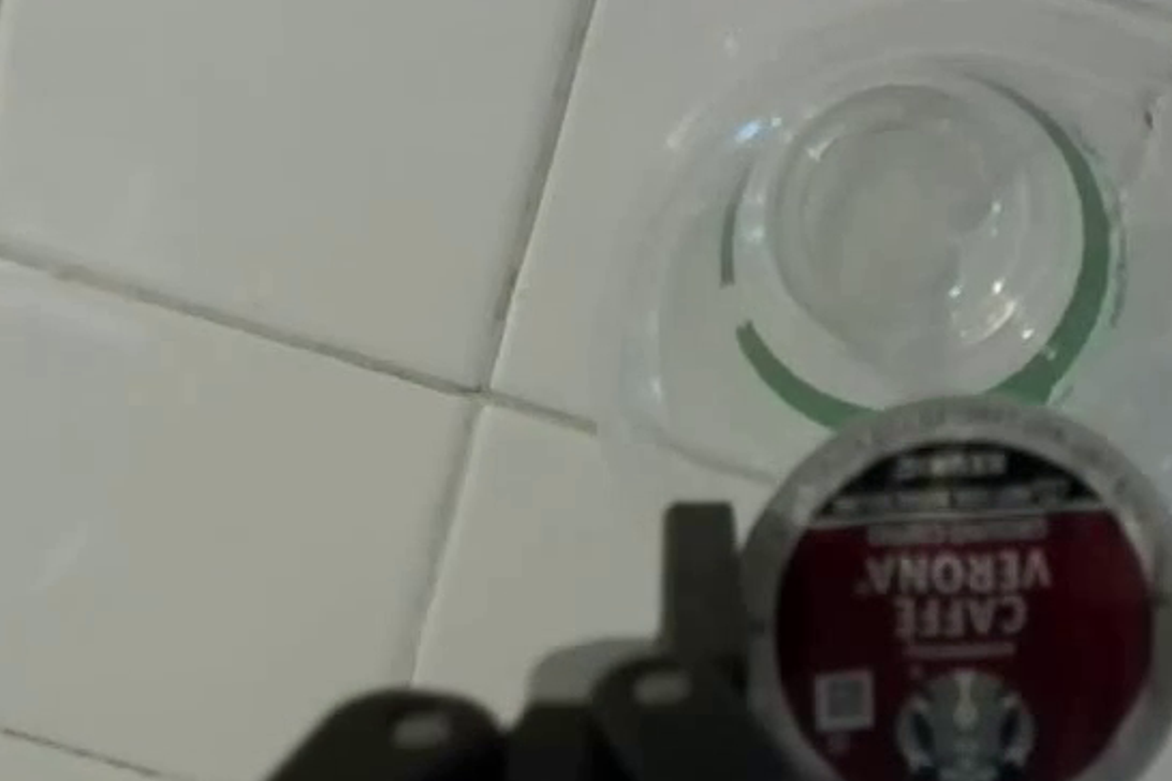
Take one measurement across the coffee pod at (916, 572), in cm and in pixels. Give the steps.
Actual size ≈ 5.0 cm
Edges: (790, 472), (1150, 758)
Size in the image = √((1150 - 790)² + (758 - 472)²) = 460 px
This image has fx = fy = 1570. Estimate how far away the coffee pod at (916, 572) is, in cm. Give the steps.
Depth = focal length · actual size / size in the image = 1570 · 5.0 / 460 = 17.1 cm
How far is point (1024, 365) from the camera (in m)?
0.293
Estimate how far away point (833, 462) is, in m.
0.173
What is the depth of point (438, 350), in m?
0.331
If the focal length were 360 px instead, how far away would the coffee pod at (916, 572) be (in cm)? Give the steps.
Depth = focal length · actual size / size in the image = 360 · 5.0 / 460 = 3.9 cm
